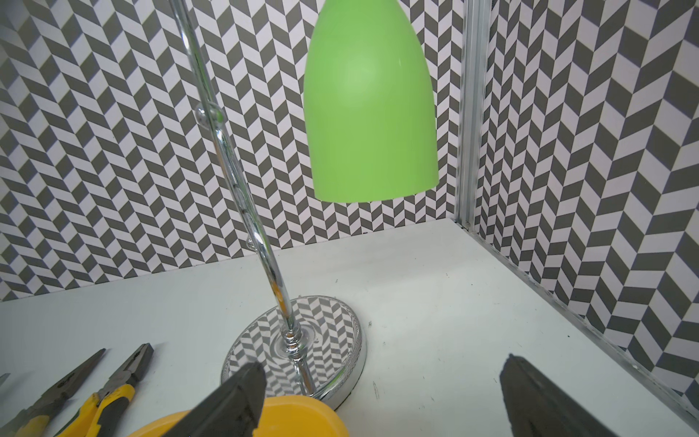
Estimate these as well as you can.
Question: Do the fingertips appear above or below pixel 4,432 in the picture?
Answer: Above

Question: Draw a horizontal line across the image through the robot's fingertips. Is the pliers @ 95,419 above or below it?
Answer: Below

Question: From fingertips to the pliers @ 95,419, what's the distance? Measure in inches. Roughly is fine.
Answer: Around 12 inches

